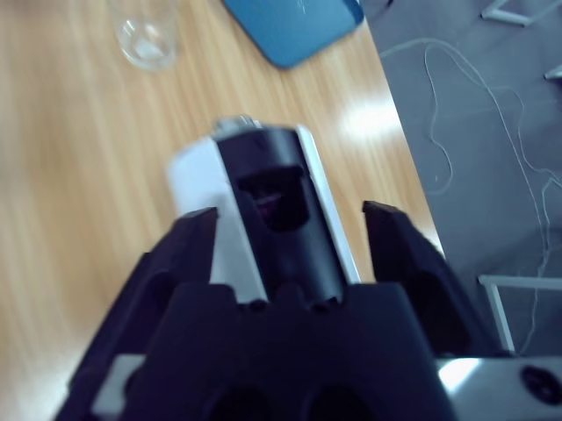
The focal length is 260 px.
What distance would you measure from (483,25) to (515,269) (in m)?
1.94

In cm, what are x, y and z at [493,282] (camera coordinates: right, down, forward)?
(120.5, 35.5, 152.2)

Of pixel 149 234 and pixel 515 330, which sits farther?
pixel 515 330

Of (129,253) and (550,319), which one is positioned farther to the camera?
(550,319)

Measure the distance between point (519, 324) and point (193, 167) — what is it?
2.32m

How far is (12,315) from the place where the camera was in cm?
25.6

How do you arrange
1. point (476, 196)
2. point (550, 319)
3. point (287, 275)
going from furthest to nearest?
1. point (550, 319)
2. point (476, 196)
3. point (287, 275)

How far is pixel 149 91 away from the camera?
0.33 metres

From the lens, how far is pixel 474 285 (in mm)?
1582

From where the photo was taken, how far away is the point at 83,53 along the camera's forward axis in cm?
31.0

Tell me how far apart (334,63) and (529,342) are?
7.394 ft

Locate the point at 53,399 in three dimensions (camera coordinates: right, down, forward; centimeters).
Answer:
(-24.4, 18.4, 25.8)

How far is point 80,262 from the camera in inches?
11.20

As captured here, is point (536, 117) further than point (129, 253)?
Yes

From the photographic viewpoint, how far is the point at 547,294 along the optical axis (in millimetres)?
1851

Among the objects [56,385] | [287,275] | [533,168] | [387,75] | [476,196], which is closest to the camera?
[287,275]

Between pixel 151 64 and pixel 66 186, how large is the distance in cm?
18.6

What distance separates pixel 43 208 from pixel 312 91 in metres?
0.39

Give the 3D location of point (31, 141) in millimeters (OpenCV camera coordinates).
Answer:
(-285, -90, 281)

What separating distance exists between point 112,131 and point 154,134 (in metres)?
0.05

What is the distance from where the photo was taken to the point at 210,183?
13.8 cm

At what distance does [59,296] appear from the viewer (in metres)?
0.27

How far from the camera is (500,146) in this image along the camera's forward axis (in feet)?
6.20
